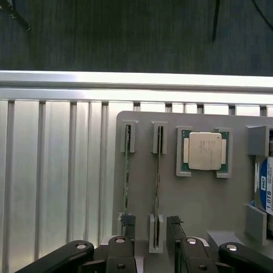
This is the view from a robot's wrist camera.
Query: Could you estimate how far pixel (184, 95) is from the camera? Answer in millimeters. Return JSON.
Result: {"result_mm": 282}
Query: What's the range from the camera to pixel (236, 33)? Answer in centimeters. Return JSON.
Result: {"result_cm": 114.4}
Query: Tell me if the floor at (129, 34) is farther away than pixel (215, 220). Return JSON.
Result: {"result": true}
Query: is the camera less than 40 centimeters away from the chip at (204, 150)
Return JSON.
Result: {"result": true}
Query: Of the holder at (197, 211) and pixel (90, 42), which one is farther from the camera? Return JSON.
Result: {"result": "pixel (90, 42)"}
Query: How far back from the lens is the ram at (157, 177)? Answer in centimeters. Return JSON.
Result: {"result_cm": 26.3}
